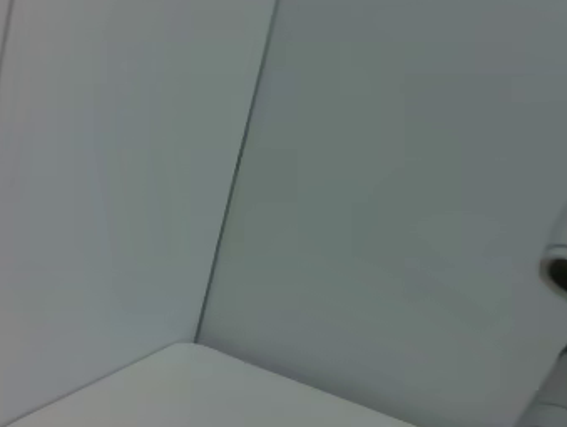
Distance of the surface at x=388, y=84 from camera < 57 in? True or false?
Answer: True.
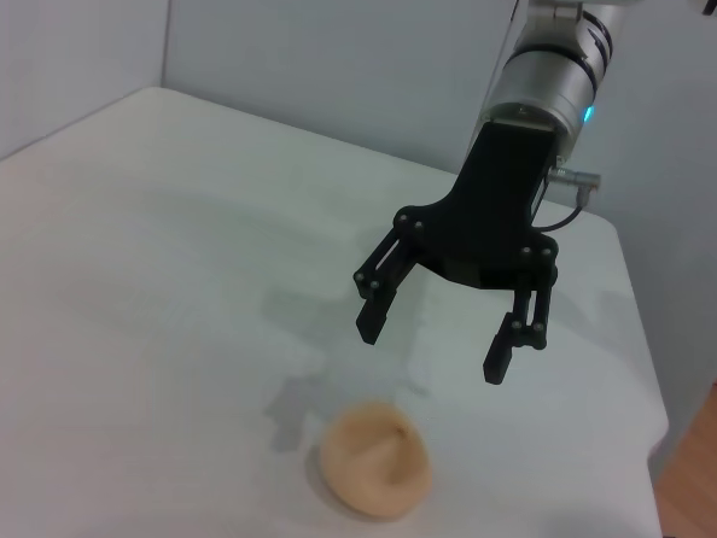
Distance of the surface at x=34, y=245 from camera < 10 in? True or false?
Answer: False.
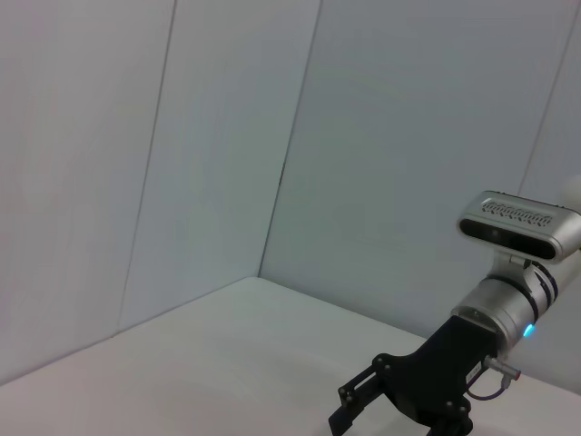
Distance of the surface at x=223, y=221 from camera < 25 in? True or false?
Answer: False.
